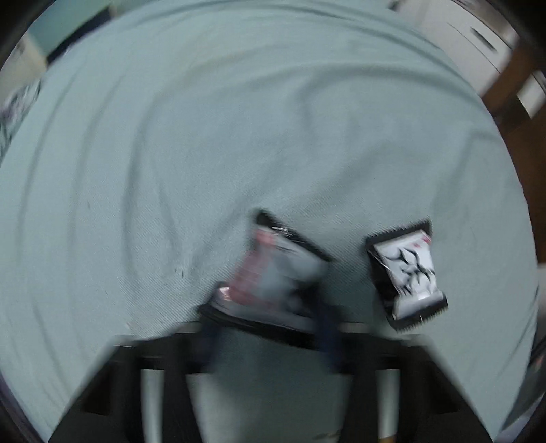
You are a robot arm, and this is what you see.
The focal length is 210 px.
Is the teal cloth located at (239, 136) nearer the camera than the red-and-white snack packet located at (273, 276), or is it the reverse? the red-and-white snack packet
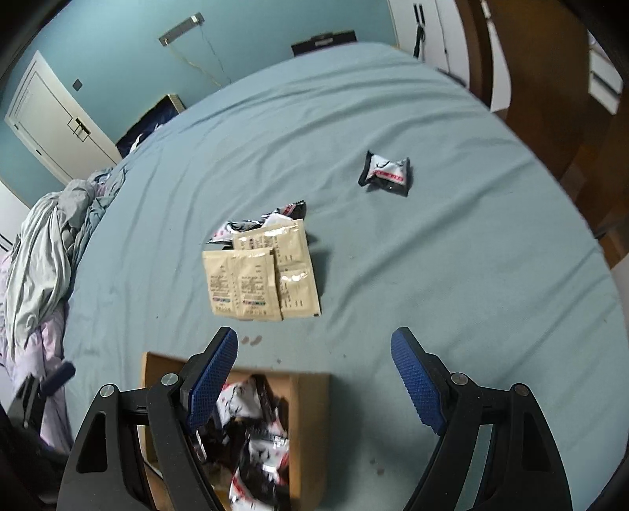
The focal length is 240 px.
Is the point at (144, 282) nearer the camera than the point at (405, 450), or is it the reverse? the point at (405, 450)
